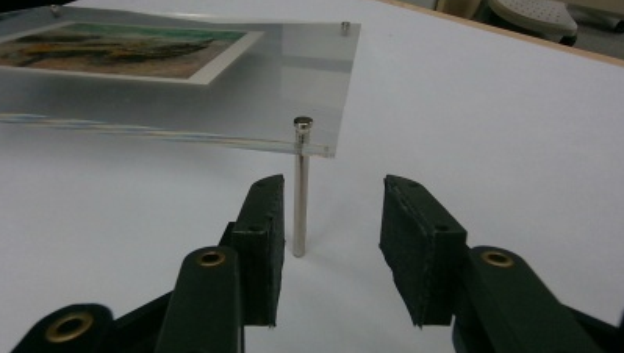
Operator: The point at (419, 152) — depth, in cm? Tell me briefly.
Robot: The point at (419, 152) has a depth from the camera of 22.1 centimeters.
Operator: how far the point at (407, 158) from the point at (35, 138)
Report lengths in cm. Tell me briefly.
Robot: The distance of the point at (407, 158) from the point at (35, 138) is about 25.7 centimeters.
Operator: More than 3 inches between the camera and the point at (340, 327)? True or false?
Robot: true
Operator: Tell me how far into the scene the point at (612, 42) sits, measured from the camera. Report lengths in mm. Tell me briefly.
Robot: The camera is separated from the point at (612, 42) by 1417 millimeters.
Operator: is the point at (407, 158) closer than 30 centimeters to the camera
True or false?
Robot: true
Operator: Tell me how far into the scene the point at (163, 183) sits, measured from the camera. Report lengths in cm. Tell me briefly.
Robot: From the lens, the point at (163, 183) is about 20.5 centimeters away.
